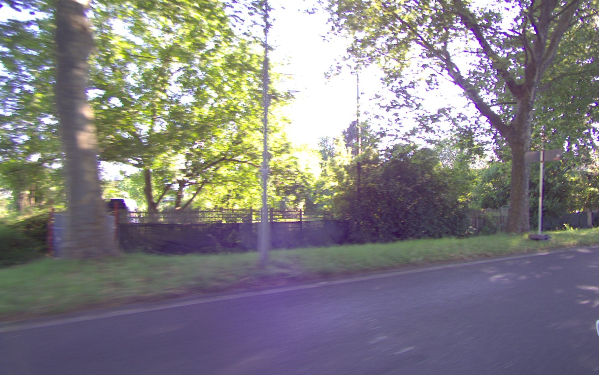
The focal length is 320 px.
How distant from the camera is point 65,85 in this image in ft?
18.3

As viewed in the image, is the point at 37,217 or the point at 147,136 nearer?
the point at 147,136

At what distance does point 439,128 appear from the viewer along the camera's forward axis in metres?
15.7

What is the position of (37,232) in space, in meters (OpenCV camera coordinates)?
(-12.48, 2.03, 15.36)

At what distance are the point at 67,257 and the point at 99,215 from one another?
9.60 m

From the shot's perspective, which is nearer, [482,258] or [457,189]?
[482,258]

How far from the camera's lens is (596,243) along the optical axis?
10.4m

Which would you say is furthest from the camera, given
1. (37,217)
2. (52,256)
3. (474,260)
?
(37,217)

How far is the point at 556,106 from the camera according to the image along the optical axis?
53.3 ft

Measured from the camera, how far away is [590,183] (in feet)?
96.0

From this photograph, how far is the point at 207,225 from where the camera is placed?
1379 cm

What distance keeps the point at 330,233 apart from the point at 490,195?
69.0 feet

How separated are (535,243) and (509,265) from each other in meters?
3.70

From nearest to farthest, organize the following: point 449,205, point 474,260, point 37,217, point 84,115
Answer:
point 84,115 < point 474,260 < point 37,217 < point 449,205

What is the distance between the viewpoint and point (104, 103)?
35.9 feet

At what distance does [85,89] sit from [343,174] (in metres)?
13.1

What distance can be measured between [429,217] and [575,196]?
51.6 feet

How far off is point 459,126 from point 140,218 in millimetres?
15117

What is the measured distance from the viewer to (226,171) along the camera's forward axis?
56.6ft

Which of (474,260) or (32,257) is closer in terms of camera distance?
(474,260)

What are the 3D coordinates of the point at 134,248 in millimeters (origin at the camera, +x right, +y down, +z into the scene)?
(-6331, 2261, 12407)

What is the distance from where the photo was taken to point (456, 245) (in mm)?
8536

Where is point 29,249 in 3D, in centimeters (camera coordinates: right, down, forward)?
(-1064, 237, 1272)
